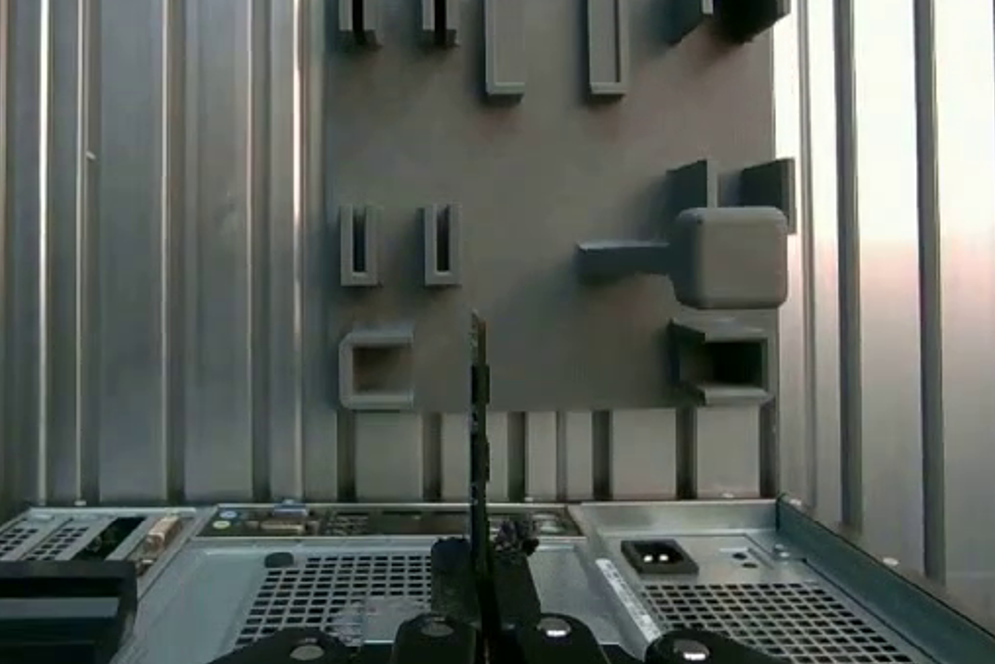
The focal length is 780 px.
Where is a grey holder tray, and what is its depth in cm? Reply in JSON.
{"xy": [537, 102], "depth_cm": 35.6}
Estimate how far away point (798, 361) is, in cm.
36.4
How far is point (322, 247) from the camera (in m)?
0.359
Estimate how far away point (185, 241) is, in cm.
35.9
